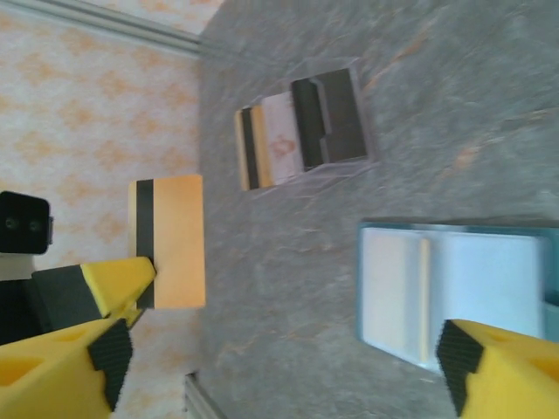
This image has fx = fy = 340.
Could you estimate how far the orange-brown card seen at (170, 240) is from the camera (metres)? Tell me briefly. From the lens, the orange-brown card seen at (170, 240) is about 0.223 m away.
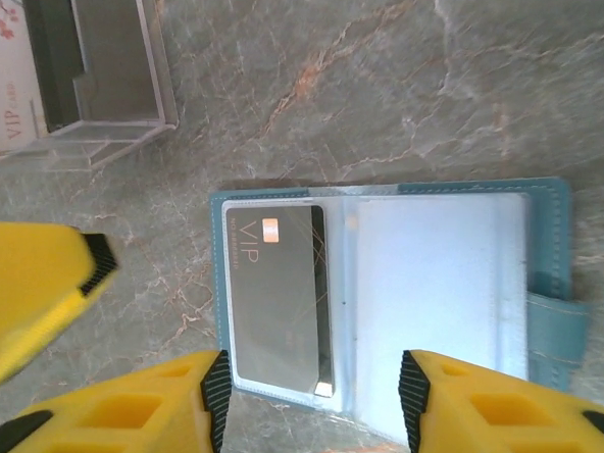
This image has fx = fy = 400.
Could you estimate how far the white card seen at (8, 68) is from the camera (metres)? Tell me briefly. From the lens, the white card seen at (8, 68) is about 0.222 m away.
